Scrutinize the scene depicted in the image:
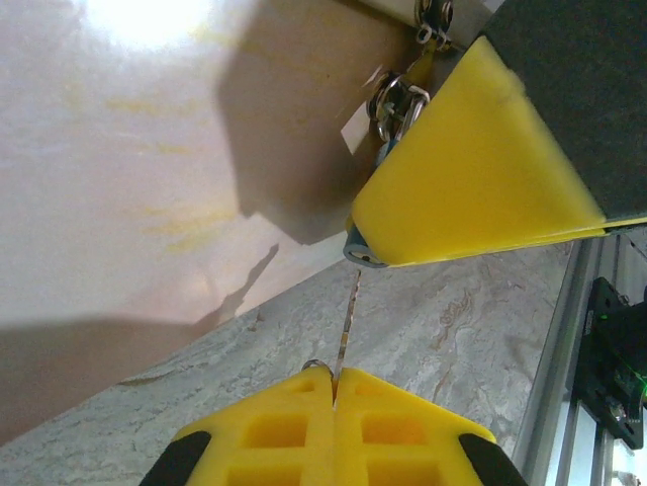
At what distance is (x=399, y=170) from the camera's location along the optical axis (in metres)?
0.074

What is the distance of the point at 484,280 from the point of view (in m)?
0.341

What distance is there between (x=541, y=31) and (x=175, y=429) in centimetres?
17.7

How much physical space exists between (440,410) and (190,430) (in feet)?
0.142

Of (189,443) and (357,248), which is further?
(357,248)

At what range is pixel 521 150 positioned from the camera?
0.207ft

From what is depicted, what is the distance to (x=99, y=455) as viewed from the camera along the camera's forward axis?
0.145 metres

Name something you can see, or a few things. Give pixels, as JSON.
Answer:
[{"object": "key", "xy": [349, 321]}, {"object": "padlock", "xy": [402, 107]}]

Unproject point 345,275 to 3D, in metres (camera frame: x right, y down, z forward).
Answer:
(0.011, 0.021, 0.258)

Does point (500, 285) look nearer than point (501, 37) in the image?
No

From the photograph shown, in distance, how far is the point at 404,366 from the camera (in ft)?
0.803

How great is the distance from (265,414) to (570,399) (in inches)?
13.34

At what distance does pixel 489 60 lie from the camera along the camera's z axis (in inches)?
2.51

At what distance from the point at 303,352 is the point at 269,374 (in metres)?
0.024

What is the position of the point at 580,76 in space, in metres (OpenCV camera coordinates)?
(0.039, -0.026, 0.061)

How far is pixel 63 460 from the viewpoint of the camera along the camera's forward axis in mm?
139

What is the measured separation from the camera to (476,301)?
32.0 centimetres

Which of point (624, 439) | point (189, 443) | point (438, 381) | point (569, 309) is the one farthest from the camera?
point (569, 309)
